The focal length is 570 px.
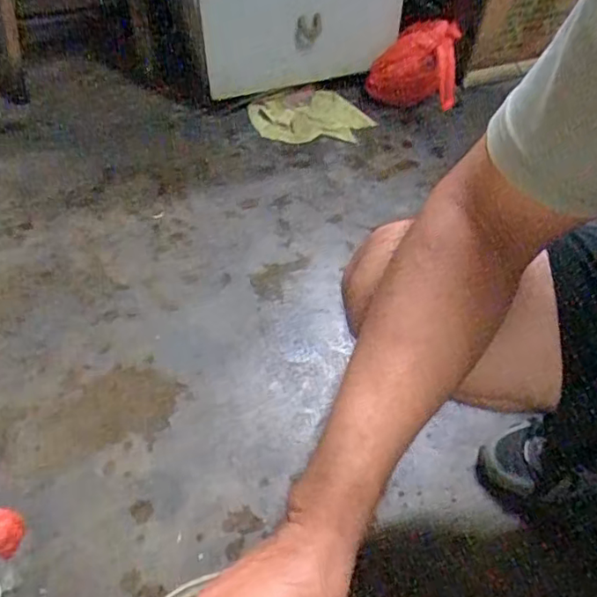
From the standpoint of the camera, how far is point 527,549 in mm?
679

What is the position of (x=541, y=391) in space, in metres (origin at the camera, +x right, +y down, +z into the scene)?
(0.194, 0.074, 0.458)

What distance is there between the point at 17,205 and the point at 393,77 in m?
0.81

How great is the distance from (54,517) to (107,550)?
0.08m

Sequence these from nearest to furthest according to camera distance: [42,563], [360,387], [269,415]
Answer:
[360,387] → [42,563] → [269,415]

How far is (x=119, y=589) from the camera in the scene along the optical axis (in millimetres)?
646

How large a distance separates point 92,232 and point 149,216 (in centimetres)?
10.4

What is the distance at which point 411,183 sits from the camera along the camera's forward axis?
111.7 centimetres

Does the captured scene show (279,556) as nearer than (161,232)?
Yes

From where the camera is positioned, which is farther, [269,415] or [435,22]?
[435,22]

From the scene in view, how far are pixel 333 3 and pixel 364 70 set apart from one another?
7.59 inches

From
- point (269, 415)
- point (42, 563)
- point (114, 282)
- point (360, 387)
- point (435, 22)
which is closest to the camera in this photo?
point (360, 387)

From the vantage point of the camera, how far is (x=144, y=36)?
3.282 ft

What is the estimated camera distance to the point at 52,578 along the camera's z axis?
0.65 meters

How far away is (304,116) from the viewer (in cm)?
125.2

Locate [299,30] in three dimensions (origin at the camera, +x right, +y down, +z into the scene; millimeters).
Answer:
(3, -540, 1158)

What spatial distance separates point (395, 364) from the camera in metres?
0.35

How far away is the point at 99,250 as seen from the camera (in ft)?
3.29

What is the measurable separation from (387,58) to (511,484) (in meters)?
0.91

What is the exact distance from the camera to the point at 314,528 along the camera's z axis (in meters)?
0.33

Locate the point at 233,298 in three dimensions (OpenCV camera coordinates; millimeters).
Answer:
(-105, -1, 935)

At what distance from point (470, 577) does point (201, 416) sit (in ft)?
1.29

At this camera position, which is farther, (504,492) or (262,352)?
(262,352)
